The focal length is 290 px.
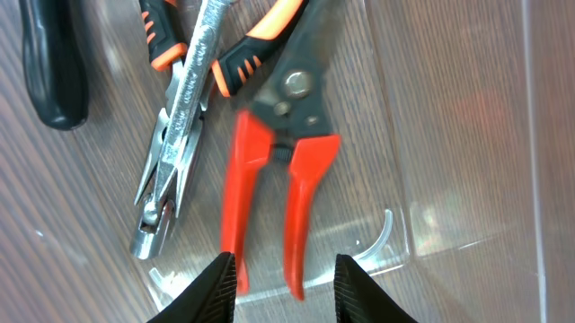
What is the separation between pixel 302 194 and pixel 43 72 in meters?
0.129

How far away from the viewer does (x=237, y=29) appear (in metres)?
0.145

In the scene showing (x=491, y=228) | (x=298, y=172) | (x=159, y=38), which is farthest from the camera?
(x=491, y=228)

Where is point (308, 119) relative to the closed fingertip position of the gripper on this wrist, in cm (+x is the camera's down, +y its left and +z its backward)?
(-5.5, -1.2, -5.0)

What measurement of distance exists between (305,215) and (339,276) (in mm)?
71

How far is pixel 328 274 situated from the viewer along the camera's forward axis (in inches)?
7.03

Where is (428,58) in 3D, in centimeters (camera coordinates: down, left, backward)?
(-5.3, -7.4, -15.0)

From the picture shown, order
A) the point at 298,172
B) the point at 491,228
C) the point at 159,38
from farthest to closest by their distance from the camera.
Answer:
the point at 491,228
the point at 298,172
the point at 159,38

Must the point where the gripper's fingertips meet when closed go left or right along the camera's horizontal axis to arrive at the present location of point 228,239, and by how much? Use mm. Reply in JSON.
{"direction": "left", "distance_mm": 30}

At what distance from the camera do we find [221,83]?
13.4 cm

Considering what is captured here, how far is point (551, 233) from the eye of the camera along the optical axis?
0.176m

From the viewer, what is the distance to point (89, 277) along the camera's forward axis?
0.575 feet

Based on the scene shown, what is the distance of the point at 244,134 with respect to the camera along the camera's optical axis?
14.1 cm

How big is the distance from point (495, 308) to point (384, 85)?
0.163 m

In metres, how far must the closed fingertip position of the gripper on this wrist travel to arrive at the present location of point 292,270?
0.077

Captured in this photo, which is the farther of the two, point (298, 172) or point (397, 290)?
point (397, 290)

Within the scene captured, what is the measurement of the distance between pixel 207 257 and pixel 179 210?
0.037 meters

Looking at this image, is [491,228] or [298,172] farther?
[491,228]

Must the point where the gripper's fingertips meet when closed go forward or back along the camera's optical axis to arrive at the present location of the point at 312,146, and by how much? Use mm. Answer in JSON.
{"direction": "forward", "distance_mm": 51}

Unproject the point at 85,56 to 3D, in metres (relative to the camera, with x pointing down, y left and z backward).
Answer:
(-0.052, 0.101, -0.146)

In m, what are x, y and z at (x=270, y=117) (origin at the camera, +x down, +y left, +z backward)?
(-0.021, 0.007, -0.141)

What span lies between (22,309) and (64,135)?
11.7cm

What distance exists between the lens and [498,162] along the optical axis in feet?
0.540

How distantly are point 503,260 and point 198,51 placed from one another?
0.213 metres

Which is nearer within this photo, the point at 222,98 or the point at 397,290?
the point at 222,98

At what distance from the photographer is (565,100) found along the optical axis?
0.516 ft

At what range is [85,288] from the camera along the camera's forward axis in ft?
0.581
